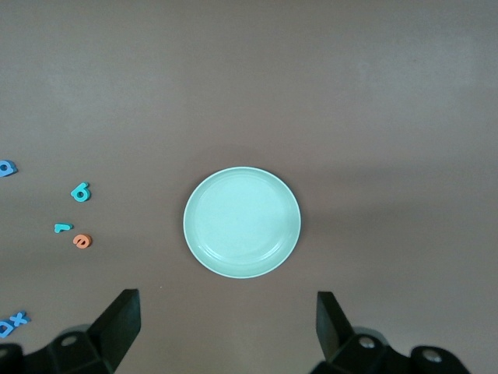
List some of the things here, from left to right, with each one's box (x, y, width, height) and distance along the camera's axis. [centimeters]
blue plastic letter: [0, 160, 17, 17], 49.1 cm
blue plastic letter: [10, 311, 20, 16], 54.9 cm
blue plastic letter: [54, 223, 19, 10], 51.3 cm
blue plastic letter: [71, 182, 20, 21], 50.9 cm
turquoise plate: [184, 167, 116, 111], 53.0 cm

